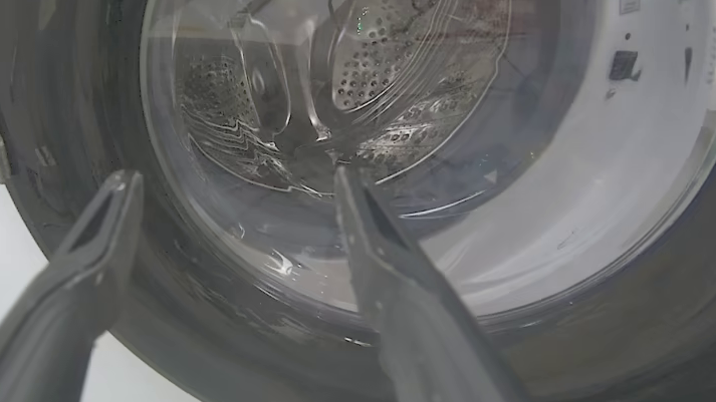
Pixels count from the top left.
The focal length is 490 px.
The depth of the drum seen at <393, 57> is 38.7 centimeters.
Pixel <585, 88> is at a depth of 41.0 centimeters.
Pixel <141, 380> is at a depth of 43.6 centimeters.
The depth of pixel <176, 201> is 35.3 centimeters.
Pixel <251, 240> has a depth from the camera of 39.4 centimeters.
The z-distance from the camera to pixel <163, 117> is 33.0 centimeters.
